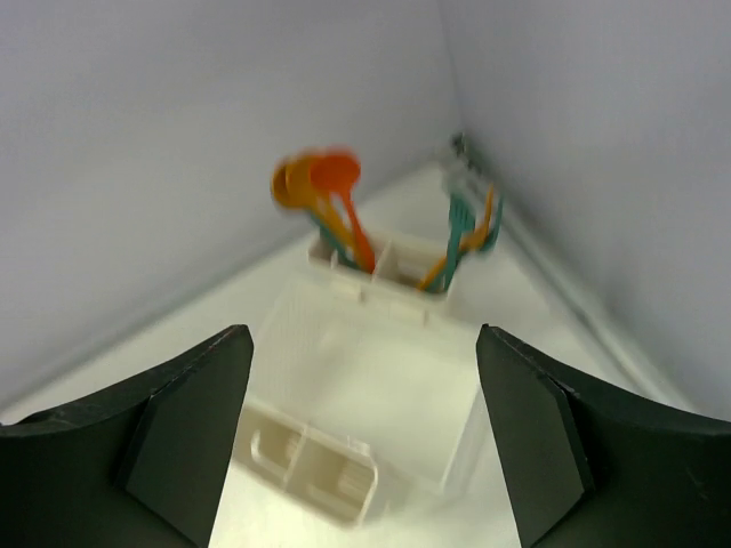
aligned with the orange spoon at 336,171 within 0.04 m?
No

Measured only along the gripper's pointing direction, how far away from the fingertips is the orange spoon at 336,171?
0.201 m

